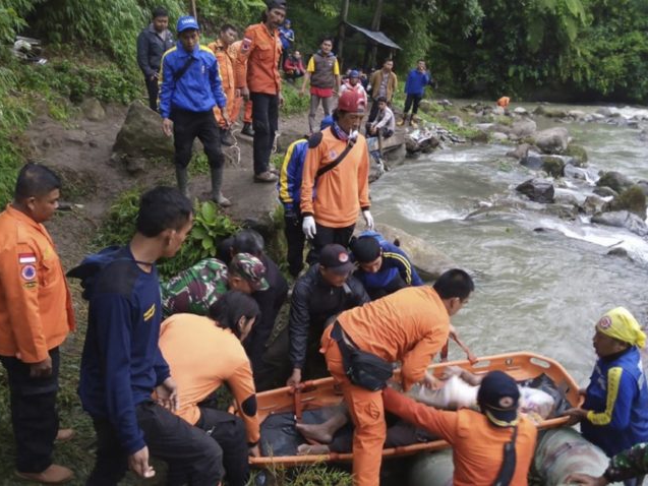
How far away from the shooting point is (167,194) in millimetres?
2570

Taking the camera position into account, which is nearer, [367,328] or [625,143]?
[367,328]

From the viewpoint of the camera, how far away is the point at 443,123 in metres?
20.3

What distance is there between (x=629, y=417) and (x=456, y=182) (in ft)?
33.4

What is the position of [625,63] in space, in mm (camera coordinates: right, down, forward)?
(16403, -9779, 30702)

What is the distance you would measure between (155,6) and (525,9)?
20.9 meters

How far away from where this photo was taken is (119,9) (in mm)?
11185

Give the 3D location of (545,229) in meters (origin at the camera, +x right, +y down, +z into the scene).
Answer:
(4.21, -0.26, 10.68)

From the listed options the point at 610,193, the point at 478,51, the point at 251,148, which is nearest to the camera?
the point at 251,148

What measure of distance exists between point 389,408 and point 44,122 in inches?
275

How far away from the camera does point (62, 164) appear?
7.33 metres

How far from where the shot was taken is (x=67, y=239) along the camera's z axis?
6.18m

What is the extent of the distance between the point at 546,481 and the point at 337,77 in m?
9.64

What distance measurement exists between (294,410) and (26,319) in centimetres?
217

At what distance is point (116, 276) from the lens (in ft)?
7.87

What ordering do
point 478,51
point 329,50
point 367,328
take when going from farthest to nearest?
point 478,51 > point 329,50 > point 367,328

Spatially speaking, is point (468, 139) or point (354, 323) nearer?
point (354, 323)

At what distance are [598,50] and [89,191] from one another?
32.1 metres

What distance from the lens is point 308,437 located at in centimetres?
411

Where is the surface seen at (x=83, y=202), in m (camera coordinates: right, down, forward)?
(-2.97, -0.50, 6.96)

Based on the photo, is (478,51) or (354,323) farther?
(478,51)

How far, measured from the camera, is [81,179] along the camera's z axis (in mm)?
7179

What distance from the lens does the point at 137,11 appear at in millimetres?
11709
